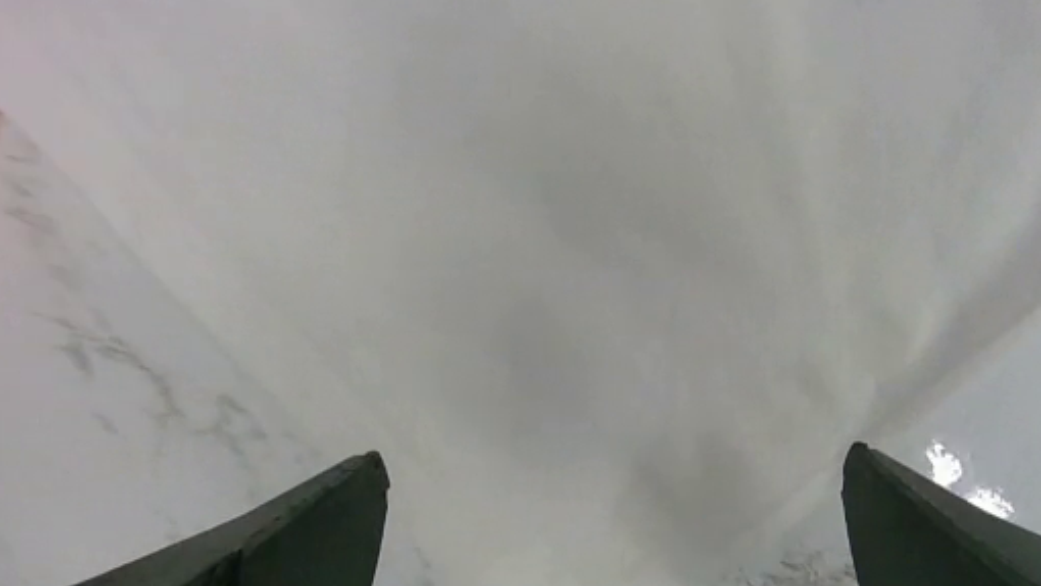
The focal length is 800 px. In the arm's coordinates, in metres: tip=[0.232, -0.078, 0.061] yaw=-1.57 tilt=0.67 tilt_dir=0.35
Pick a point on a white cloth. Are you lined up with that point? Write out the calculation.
White cloth: at (597, 194)
Going straight down, the gripper lands at: (672, 391)
Offset right in the image ~ -0.018 m
Offset up in the image ~ 0.048 m
Image right, in the arm's axes = (cos(yaw), sin(yaw)) = (cos(-1.57), sin(-1.57)) = (0.001, -1.000)
Image up, in the arm's axes = (-sin(yaw), cos(yaw)) = (1.000, 0.001)
Move = offset right * image right + offset up * image up = -0.018 * (0.001, -1.000) + 0.048 * (1.000, 0.001) = (0.048, 0.018) m
New position = tip + move = (0.232, -0.078) + (0.048, 0.018) = (0.280, -0.060) m
Distance to move = sqrt(0.048**2 + 0.018**2) = 0.051 m
Lined up (within 0.02 m)? 0.051 >= 0.02, so no
